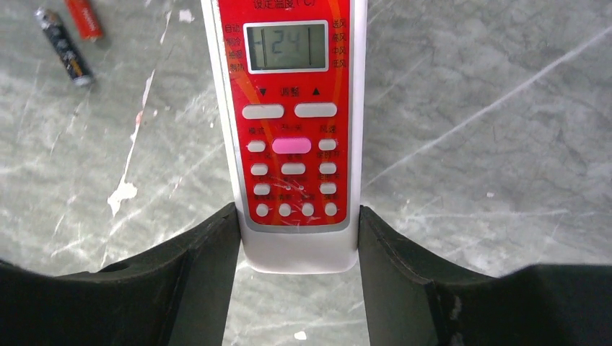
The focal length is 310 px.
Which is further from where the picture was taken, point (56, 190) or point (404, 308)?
point (56, 190)

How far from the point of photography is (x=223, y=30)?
0.334 ft

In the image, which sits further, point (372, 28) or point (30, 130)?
point (30, 130)

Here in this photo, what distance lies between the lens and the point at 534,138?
6.75 inches

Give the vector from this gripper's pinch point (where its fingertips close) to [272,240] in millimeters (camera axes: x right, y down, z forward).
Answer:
(-11, 11, -12)

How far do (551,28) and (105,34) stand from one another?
235 mm

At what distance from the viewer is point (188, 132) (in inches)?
7.66

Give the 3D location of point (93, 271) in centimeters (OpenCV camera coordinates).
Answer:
(-18.0, 8.3, 25.6)

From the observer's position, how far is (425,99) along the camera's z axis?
17.0 cm

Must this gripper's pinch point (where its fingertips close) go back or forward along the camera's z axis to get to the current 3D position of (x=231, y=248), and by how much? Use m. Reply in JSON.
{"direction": "back", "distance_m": 0.026}

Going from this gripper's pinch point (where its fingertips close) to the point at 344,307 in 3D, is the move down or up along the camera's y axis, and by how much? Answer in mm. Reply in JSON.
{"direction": "down", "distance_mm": 85}

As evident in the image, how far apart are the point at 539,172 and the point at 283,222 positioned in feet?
0.498

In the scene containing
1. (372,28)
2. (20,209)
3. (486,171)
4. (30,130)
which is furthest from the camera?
(20,209)

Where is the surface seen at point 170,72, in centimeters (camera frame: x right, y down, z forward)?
(-8.2, -5.8, 18.1)

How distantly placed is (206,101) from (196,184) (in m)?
0.058

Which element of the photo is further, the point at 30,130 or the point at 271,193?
the point at 30,130

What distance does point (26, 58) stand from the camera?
0.188 m

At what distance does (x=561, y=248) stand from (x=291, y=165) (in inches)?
7.48

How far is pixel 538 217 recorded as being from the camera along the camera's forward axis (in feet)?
0.624

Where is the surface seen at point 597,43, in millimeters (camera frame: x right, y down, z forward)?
(138, -62, 150)

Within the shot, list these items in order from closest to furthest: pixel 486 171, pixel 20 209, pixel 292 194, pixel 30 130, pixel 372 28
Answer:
pixel 292 194
pixel 372 28
pixel 486 171
pixel 30 130
pixel 20 209

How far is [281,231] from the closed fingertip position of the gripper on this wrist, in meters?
0.018

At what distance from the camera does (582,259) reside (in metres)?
0.198

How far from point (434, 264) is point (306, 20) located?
0.081 meters

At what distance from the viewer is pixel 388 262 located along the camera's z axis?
83 millimetres

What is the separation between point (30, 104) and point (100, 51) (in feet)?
0.220

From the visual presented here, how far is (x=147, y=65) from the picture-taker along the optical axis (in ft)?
0.593
